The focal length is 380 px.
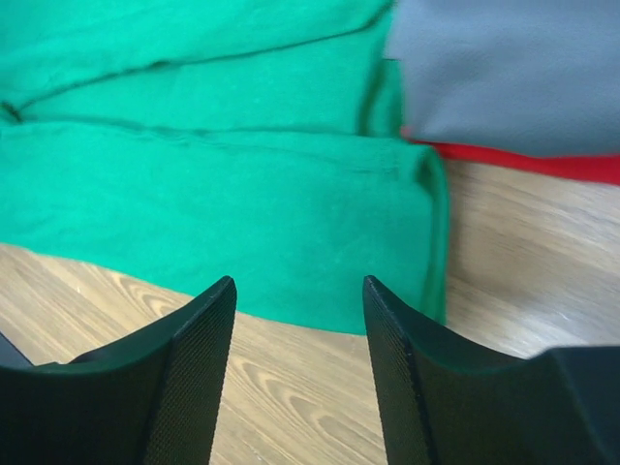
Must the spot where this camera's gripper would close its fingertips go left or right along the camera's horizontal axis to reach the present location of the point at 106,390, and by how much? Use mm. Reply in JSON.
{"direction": "left", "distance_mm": 26}

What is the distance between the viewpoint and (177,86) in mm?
247

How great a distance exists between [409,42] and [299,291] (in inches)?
5.78

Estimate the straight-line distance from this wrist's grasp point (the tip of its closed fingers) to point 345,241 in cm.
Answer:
6.6

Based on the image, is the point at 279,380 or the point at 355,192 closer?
the point at 355,192

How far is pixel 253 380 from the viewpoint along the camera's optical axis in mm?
269

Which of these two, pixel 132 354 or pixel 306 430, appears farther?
pixel 306 430

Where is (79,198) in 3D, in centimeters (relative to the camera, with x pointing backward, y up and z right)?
(-32.5, 3.1, -20.1)

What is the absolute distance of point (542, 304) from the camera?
0.565 feet

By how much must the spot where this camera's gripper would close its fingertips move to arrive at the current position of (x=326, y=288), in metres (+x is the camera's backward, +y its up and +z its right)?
(-0.072, -0.011, 0.014)

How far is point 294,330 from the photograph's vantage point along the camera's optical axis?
24.3 centimetres

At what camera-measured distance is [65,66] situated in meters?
0.293

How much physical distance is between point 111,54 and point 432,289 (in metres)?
0.262

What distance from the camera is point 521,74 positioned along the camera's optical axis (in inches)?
4.56

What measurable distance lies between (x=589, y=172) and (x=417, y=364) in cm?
11.3

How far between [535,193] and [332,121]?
10.3 centimetres

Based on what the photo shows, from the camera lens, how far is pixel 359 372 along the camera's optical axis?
0.226 m

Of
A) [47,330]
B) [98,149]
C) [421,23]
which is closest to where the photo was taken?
[421,23]

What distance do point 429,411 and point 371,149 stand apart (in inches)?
5.65

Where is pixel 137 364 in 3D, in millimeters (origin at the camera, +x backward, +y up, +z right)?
(-69, -24, -32)

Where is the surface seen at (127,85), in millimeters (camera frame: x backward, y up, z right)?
(-270, 106, -133)

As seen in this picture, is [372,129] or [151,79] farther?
[151,79]

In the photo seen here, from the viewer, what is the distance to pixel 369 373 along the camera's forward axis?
223 millimetres

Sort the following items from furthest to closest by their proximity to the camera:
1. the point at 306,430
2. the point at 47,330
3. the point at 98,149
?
the point at 47,330, the point at 98,149, the point at 306,430

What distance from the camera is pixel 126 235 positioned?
303mm

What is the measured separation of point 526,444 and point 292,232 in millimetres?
189

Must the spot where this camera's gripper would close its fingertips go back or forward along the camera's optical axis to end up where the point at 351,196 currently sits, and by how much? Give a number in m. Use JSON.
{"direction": "forward", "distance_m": 0.052}
